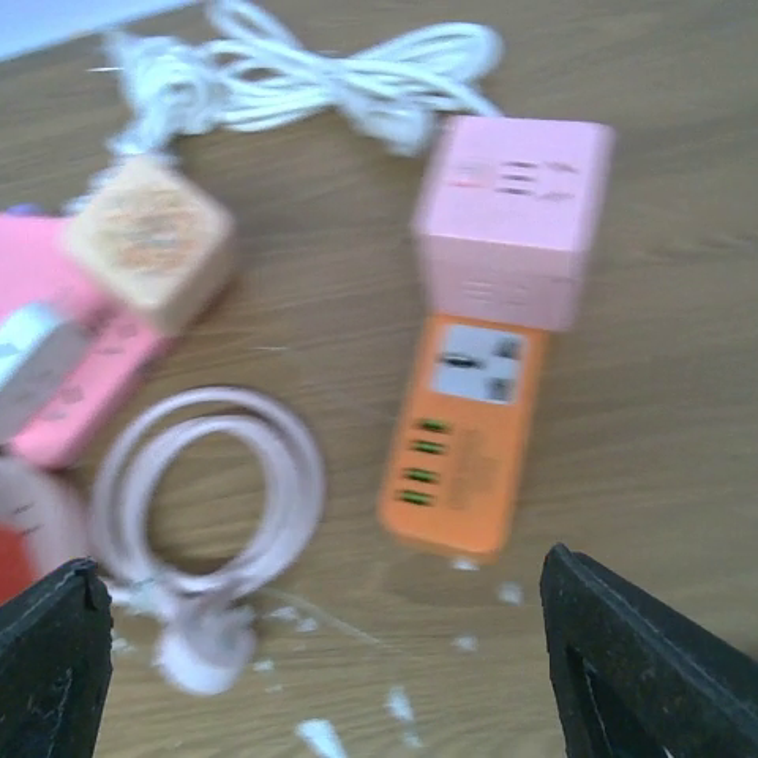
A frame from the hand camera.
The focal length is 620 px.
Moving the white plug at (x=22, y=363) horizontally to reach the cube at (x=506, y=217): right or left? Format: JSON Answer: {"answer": "right"}
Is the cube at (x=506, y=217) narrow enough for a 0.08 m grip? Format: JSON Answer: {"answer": true}
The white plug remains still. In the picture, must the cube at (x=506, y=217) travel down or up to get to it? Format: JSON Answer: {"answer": "down"}
